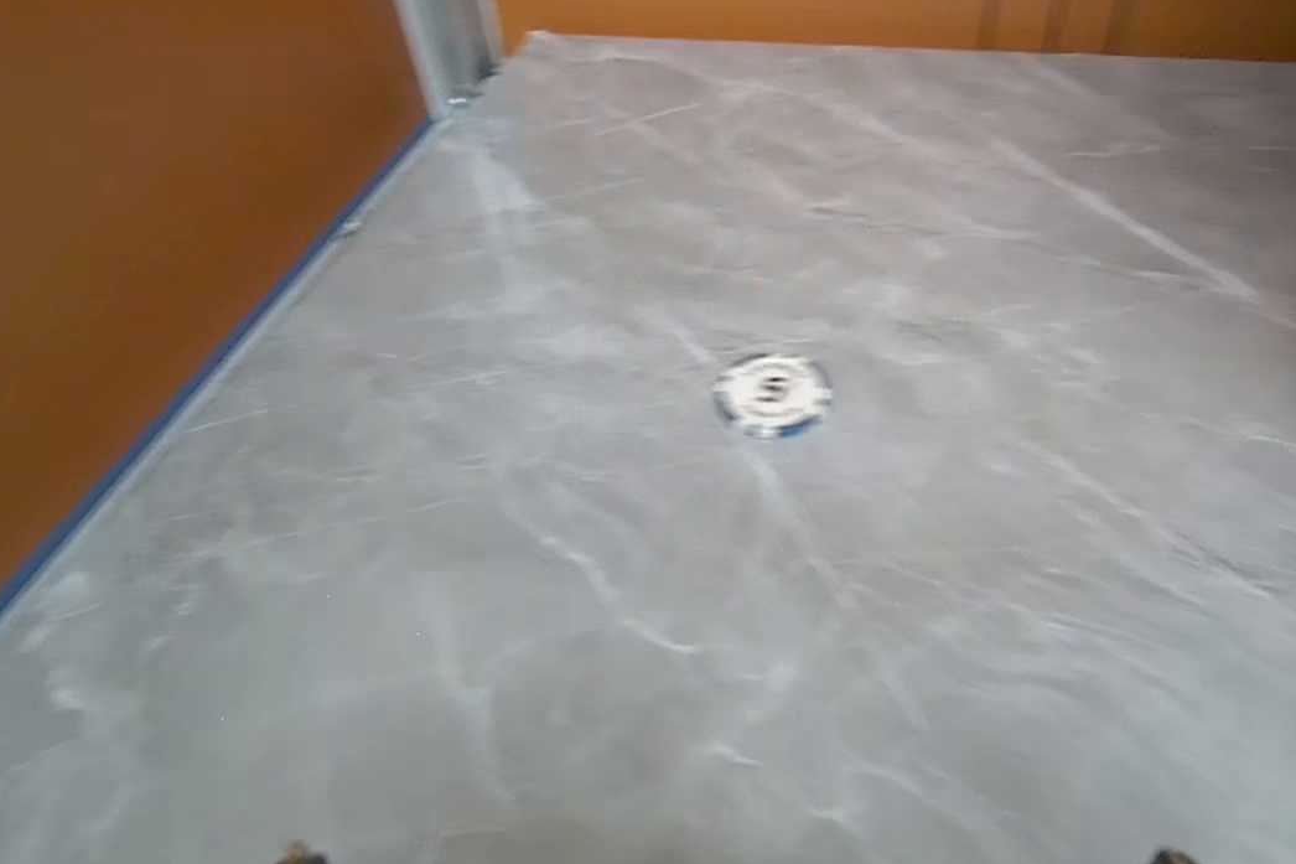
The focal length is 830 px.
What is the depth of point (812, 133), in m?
0.437
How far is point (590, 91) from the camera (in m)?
0.484
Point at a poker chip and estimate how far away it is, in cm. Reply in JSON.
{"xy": [772, 396], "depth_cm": 30.2}
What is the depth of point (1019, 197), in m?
0.385
